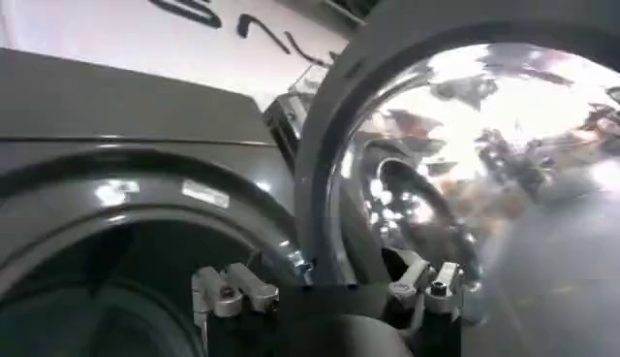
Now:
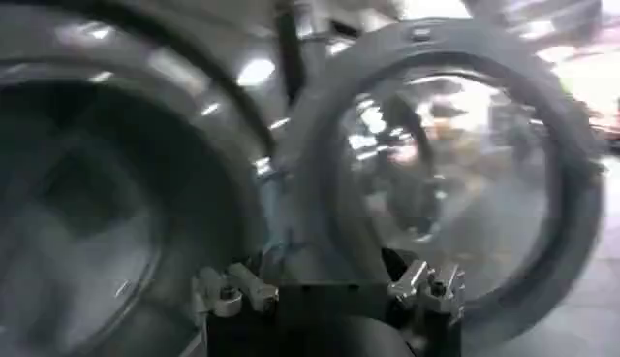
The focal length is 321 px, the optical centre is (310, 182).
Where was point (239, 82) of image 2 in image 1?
[256, 188]
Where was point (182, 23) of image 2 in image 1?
[199, 153]
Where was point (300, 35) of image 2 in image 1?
[297, 135]
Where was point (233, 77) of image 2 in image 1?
[250, 184]
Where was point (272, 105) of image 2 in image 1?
[288, 200]
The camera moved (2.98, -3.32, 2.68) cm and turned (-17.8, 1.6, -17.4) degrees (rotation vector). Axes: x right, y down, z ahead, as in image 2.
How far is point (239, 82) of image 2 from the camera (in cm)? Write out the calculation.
Same point in image 1: (256, 188)
Lens distortion: small
Without the rotation = (256, 188) rotated by (17.8, -1.6, 17.4) degrees = (260, 68)
Disparity in x = 260 - 239 = 21 px
Pixels from centre = 260 - 310 = -50 px
Depth = (focal length · move right - pixels from centre · move ahead) / disparity = (321 · 2.98 - (-50) · 2.68) / 21 = (956.58 - (-134)) / 21 = 1090.58 / 21 = 51.9 cm
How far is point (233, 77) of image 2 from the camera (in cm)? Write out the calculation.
Same point in image 1: (250, 184)
Lens distortion: small
Without the rotation = (250, 184) rotated by (17.8, -1.6, 17.4) degrees = (255, 61)
Disparity in x = 255 - 233 = 22 px
Pixels from centre = 255 - 310 = -55 px
Depth = (focal length · move right - pixels from centre · move ahead) / disparity = (321 · 2.98 - (-55) · 2.68) / 22 = (956.58 - (-147.4)) / 22 = 1103.98 / 22 = 50.2 cm
